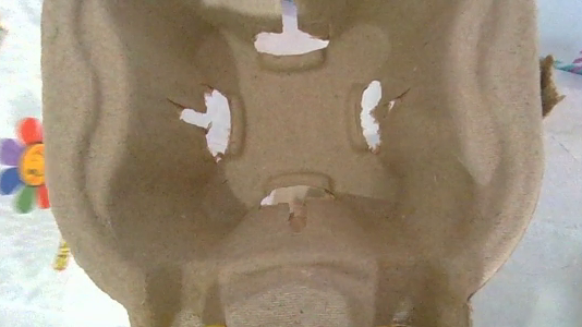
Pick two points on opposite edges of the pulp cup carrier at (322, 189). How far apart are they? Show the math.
Physical size ≈ 10.2 cm
Endpoints: (50, 189), (538, 189)
Size in pixels = 538 - 50 = 488 px
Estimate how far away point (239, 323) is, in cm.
8.8
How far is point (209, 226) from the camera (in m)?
0.112
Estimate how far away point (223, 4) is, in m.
0.115
